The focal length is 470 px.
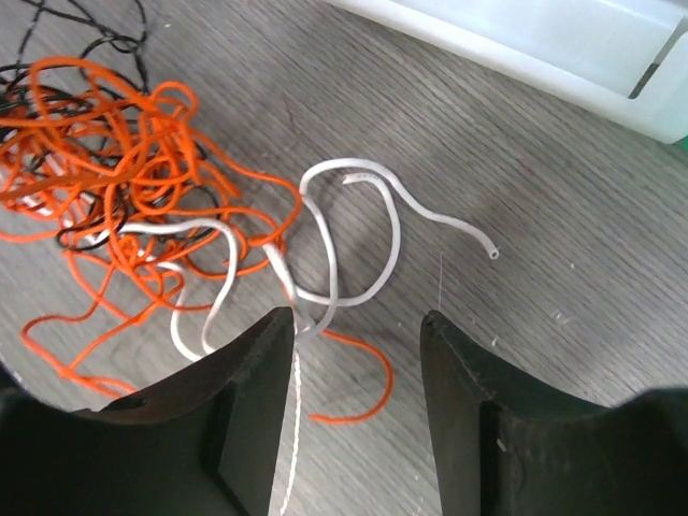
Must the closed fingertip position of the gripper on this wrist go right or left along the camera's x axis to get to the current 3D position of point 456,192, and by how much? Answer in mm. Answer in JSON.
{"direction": "right", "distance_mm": 35}

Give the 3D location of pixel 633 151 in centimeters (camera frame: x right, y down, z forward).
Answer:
(8.9, -3.3, 13.8)

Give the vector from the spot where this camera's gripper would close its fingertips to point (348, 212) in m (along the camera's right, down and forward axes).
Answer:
(-0.001, -0.036, 0.020)

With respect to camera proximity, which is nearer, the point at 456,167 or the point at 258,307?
the point at 456,167

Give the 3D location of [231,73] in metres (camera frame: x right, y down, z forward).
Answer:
(-0.043, -0.071, 0.181)

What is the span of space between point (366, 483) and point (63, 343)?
0.502 feet

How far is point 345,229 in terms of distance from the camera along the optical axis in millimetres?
170

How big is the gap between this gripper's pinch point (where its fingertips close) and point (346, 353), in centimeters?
2.9

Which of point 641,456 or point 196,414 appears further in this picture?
point 196,414

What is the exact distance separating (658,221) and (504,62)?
0.227 ft

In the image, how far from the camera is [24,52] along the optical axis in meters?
0.214

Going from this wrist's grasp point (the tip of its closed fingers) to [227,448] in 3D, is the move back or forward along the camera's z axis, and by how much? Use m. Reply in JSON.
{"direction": "back", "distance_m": 0.071}

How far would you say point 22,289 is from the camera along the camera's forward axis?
0.226 meters

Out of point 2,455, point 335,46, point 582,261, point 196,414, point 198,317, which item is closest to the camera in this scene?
point 2,455

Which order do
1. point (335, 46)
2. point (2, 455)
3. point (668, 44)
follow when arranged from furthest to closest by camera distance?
point (335, 46)
point (668, 44)
point (2, 455)

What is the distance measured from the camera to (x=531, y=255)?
0.150 metres

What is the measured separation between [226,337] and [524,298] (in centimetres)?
11.6

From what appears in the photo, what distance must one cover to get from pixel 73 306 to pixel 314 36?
16.0 cm

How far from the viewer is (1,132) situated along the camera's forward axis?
13.8cm

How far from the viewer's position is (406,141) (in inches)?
6.33

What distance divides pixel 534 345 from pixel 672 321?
41 mm

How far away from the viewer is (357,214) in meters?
0.169

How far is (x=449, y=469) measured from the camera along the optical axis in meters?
0.098

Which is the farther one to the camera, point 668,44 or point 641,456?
point 668,44

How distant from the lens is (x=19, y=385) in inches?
9.11

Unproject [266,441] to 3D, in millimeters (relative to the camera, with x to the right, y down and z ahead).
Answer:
(-18, 43, 109)

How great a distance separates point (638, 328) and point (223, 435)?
13.0 cm
